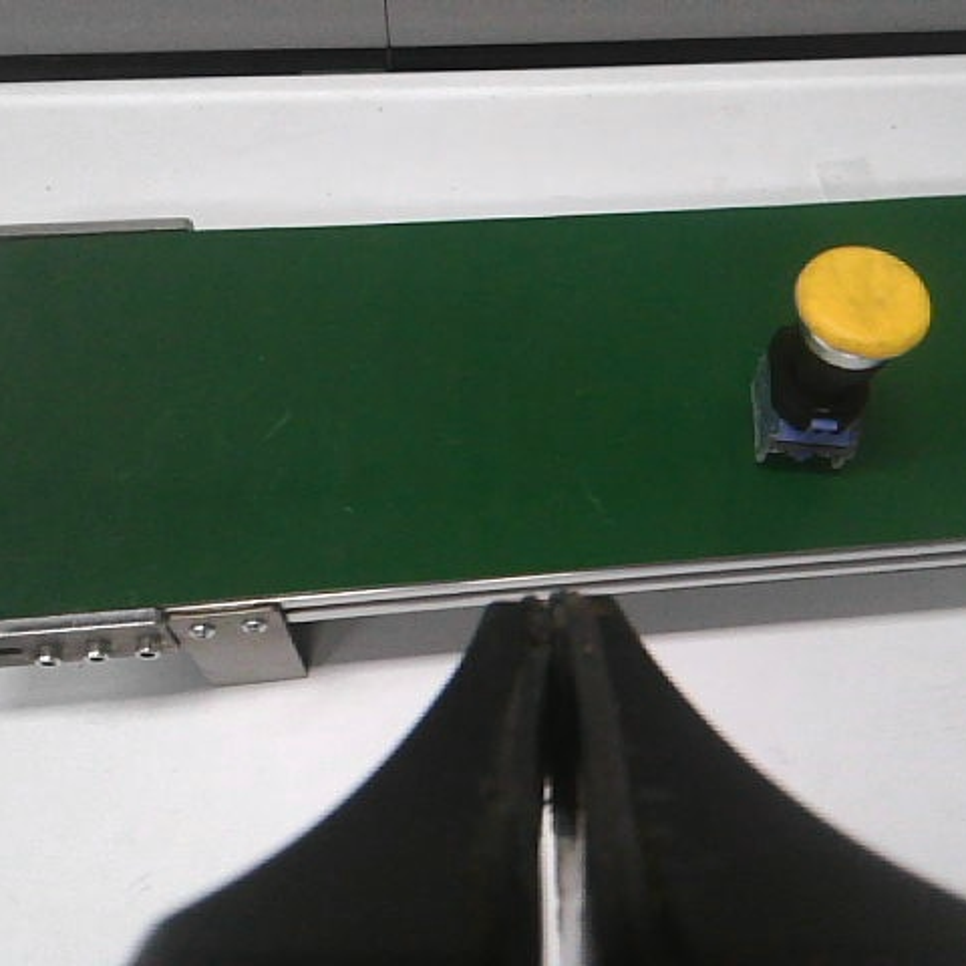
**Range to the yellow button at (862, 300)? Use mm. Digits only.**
280

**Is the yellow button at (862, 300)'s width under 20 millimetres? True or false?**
False.

